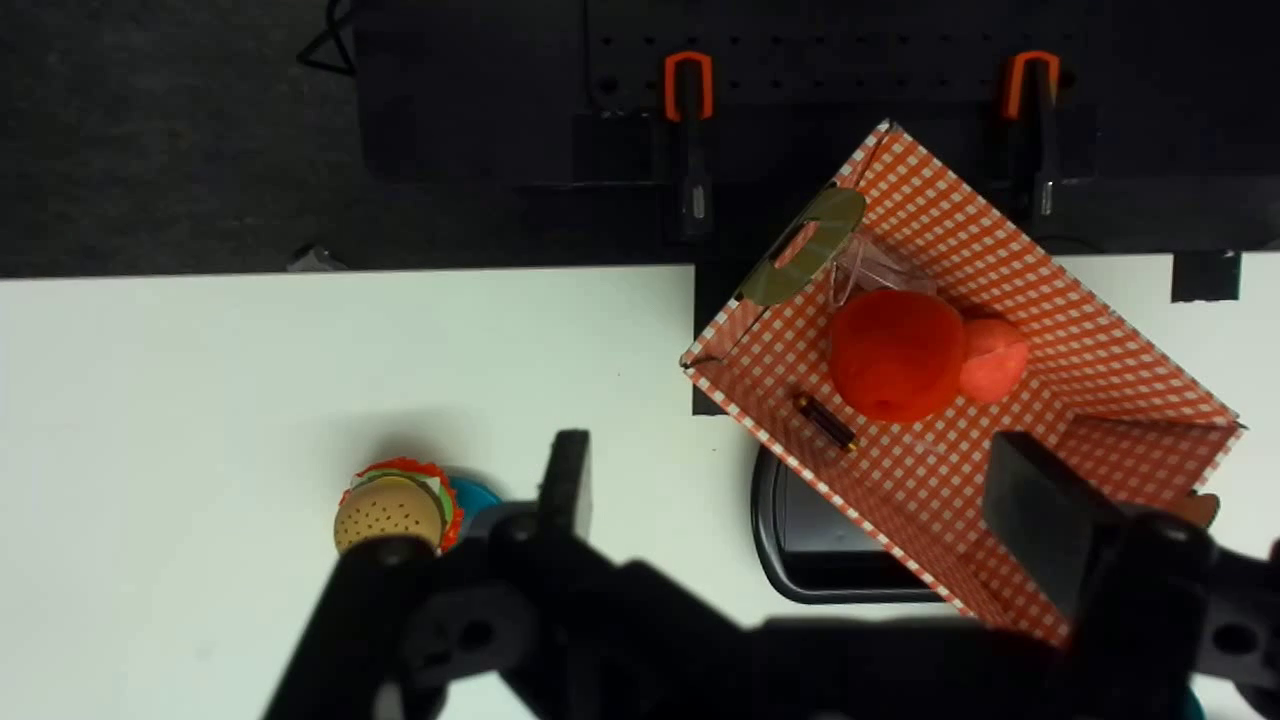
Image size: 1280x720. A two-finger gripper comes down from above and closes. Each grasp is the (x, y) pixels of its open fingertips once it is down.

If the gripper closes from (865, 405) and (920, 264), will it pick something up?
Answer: No

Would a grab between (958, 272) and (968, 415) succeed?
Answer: No

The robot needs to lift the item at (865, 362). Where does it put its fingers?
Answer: [[889, 428], [903, 282]]

